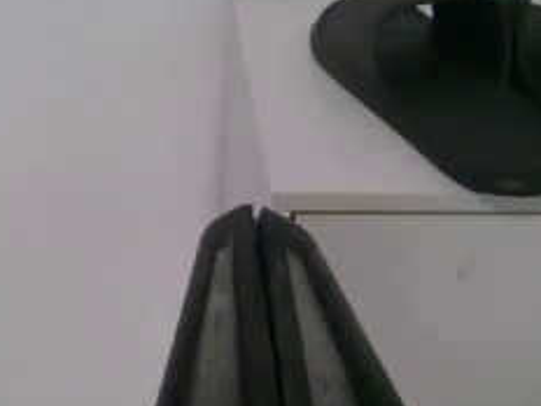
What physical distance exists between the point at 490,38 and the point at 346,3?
0.312ft

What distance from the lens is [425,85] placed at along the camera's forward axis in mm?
434

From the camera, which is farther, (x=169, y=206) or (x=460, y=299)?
(x=169, y=206)

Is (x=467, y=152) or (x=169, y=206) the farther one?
(x=169, y=206)

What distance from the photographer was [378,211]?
366 millimetres

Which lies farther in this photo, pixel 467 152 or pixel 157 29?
pixel 157 29

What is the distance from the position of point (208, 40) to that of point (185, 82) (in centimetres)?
4.1

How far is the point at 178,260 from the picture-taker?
740mm

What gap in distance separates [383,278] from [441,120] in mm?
87

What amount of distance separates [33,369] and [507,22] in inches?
23.60

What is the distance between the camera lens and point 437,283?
397 millimetres

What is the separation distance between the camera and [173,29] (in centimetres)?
63.7

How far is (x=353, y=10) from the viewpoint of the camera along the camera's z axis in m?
0.492

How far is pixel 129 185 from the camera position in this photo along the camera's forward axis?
2.301 ft

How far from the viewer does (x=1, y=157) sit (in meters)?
0.671

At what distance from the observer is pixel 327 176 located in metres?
0.369

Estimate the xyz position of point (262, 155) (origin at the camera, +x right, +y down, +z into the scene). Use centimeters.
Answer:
(-0.6, -2.4, 38.6)

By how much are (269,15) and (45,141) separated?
23.6 centimetres

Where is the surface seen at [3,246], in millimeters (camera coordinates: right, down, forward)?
(-262, 41, 719)

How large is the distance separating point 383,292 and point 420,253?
0.029 meters

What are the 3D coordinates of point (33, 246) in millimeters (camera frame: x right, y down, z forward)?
(-233, 41, 723)
